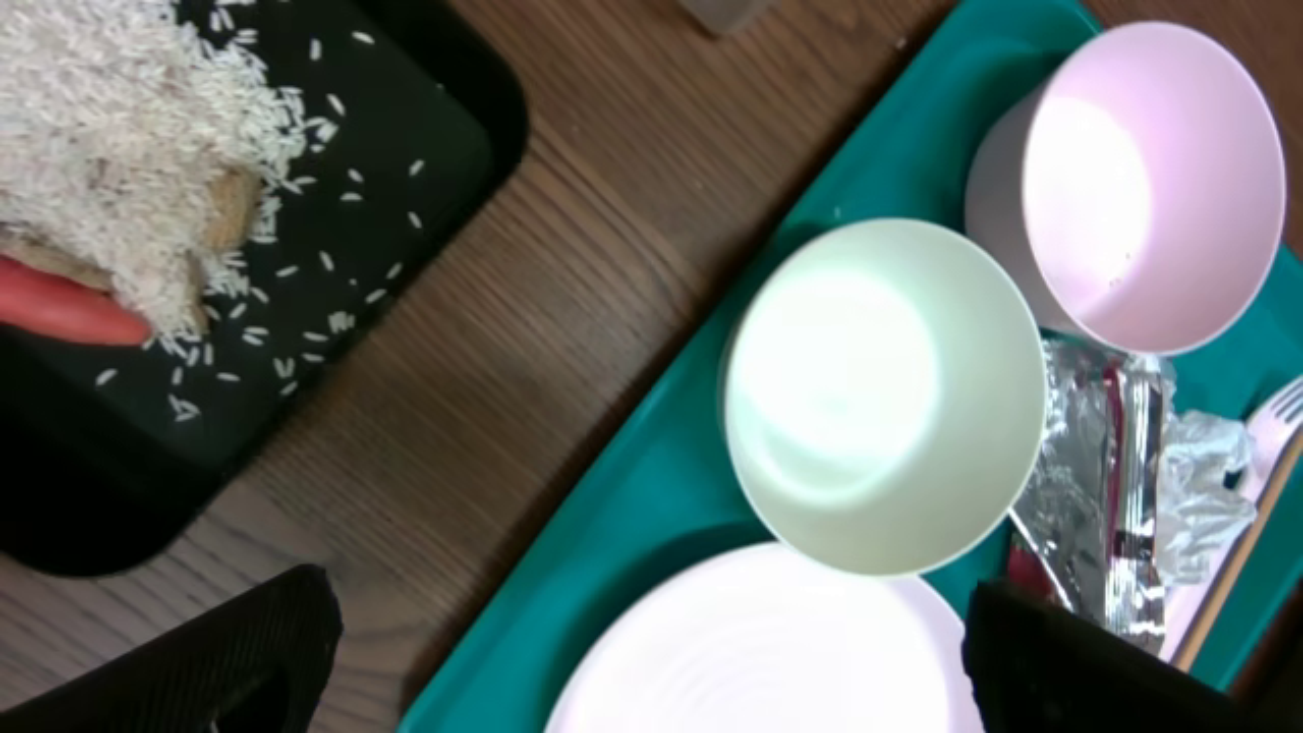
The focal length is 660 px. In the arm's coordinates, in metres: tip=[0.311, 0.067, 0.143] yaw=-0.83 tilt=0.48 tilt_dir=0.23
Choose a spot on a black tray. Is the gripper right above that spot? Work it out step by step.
Black tray: pixel (115, 469)
Spot straight below the gripper: (548, 444)
Offset right in the picture: about -0.136 m
Offset up in the picture: about -0.004 m
Picture right, in the arm's axes = (cos(yaw), sin(yaw)) = (cos(-0.83), sin(-0.83)) = (0.675, -0.738)
Picture up, in the arm's axes = (-sin(yaw), cos(yaw)) = (0.738, 0.675)
Move = offset right * picture right + offset up * picture up = -0.136 * (0.675, -0.738) + (-0.004) * (0.738, 0.675) = (-0.095, 0.098) m
New position = tip + move = (0.311, 0.067) + (-0.095, 0.098) = (0.216, 0.165) m
Distance to move = sqrt((-0.095)^2 + 0.098^2) = 0.136 m
Lined up (within 0.02 m)? 0.136 >= 0.02, so no
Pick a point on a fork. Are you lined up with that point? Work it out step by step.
Fork: pixel (1269, 434)
Spot straight below the gripper: (548, 444)
Offset right in the picture: about 0.341 m
Offset up in the picture: about -0.004 m
Picture right, in the arm's axes = (cos(yaw), sin(yaw)) = (cos(-0.83), sin(-0.83)) = (0.675, -0.738)
Picture up, in the arm's axes = (-sin(yaw), cos(yaw)) = (0.738, 0.675)
Move = offset right * picture right + offset up * picture up = 0.341 * (0.675, -0.738) + (-0.004) * (0.738, 0.675) = (0.227, -0.254) m
New position = tip + move = (0.311, 0.067) + (0.227, -0.254) = (0.538, -0.187) m
Distance to move = sqrt(0.227^2 + (-0.254)^2) = 0.341 m
Lined up (within 0.02 m)? 0.341 >= 0.02, so no
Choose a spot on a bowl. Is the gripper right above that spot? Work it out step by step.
Bowl: pixel (884, 406)
Spot straight below the gripper: (548, 444)
Offset right in the picture: about 0.129 m
Offset up in the picture: about 0.014 m
Picture right, in the arm's axes = (cos(yaw), sin(yaw)) = (cos(-0.83), sin(-0.83)) = (0.675, -0.738)
Picture up, in the arm's axes = (-sin(yaw), cos(yaw)) = (0.738, 0.675)
Move = offset right * picture right + offset up * picture up = 0.129 * (0.675, -0.738) + 0.014 * (0.738, 0.675) = (0.097, -0.086) m
New position = tip + move = (0.311, 0.067) + (0.097, -0.086) = (0.408, -0.019) m
Distance to move = sqrt(0.097^2 + (-0.086)^2) = 0.130 m
Lined up (within 0.02 m)? 0.130 >= 0.02, so no
